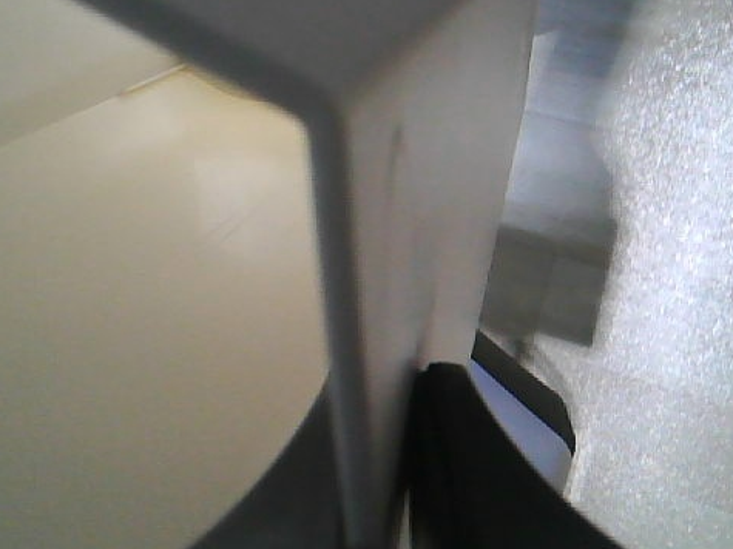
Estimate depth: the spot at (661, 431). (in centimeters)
I'd say 74.3 cm.
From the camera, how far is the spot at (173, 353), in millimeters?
I'd say 310 mm.
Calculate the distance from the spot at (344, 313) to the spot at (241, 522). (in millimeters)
About 22 mm.
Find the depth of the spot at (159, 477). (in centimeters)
Maybe 26.2 cm.
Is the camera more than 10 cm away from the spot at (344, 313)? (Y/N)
N
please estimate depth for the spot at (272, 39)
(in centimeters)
About 6.7 cm from the camera.
